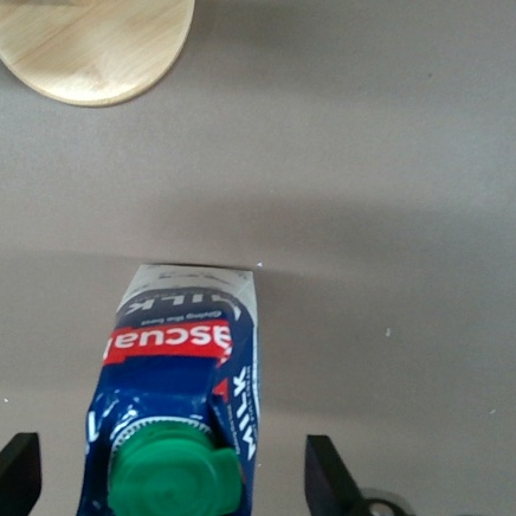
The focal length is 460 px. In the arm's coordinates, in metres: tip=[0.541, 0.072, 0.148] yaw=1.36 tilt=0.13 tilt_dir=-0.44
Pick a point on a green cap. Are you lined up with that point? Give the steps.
Green cap: pixel (172, 482)
Going straight down, the gripper lands at: (172, 462)
Error right in the picture ≈ 0.004 m
Error up in the picture ≈ 0.021 m (measured in the arm's xy plane; from this camera angle, the point appears below the landing spot)
Picture right, in the arm's axes = (cos(yaw), sin(yaw)) = (cos(1.36), sin(1.36)) = (0.209, 0.978)
Picture up, in the arm's axes = (-sin(yaw), cos(yaw)) = (-0.978, 0.209)
Move = error right × picture right + error up × picture up = 0.004 × (0.209, 0.978) + 0.021 × (-0.978, 0.209) = (-0.020, 0.008) m
Target = tip + move = (0.541, 0.072) + (-0.020, 0.008) = (0.521, 0.080) m
Length of the move = √((-0.020)² + 0.008²) = 0.022 m
Lined up (within 0.02 m)? 0.022 ≥ 0.02, so no
